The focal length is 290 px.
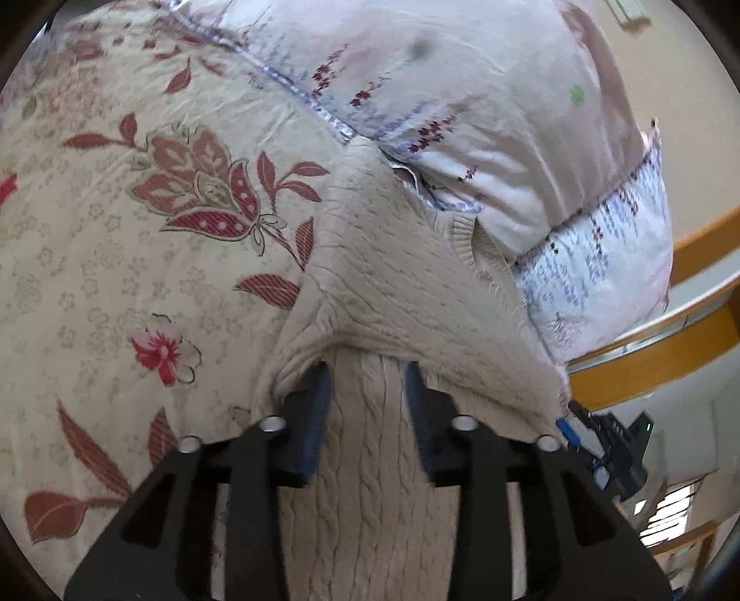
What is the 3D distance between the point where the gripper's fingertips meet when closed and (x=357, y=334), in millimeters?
22

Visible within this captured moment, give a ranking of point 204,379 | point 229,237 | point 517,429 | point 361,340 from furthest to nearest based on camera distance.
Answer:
point 517,429
point 361,340
point 229,237
point 204,379

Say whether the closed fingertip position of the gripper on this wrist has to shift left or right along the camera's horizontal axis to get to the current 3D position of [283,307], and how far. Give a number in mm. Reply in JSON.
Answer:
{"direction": "left", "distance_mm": 38}

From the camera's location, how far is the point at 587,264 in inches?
13.86

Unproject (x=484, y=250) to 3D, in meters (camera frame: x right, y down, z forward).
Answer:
(0.136, -0.060, 0.310)

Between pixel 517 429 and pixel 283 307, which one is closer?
pixel 283 307

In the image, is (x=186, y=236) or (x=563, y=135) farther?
(x=563, y=135)

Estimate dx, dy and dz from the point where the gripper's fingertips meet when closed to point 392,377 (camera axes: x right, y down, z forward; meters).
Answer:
(0.013, 0.005, 0.019)

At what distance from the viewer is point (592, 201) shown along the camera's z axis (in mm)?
302

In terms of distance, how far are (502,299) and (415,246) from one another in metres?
0.197

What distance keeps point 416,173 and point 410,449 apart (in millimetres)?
241

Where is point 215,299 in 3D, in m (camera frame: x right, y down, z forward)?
(-0.060, -0.001, 0.101)

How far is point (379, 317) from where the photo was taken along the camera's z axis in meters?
0.156

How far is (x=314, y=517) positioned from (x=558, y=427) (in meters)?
0.425

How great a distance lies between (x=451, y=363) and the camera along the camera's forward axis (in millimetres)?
191

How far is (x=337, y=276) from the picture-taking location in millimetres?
143

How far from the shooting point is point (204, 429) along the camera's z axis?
0.263 ft

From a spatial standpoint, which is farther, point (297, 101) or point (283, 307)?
point (297, 101)

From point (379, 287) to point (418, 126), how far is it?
144 mm

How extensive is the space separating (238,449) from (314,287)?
8.5cm

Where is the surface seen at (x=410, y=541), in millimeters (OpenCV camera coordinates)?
(23, 128, 112)

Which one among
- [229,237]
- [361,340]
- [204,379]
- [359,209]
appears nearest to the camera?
[204,379]

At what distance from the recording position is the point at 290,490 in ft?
0.297

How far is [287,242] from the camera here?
0.140m

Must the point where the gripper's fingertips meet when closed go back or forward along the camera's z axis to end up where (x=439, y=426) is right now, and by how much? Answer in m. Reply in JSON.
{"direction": "back", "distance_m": 0.049}

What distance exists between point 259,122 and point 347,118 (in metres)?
0.085

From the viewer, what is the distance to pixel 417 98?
0.586ft
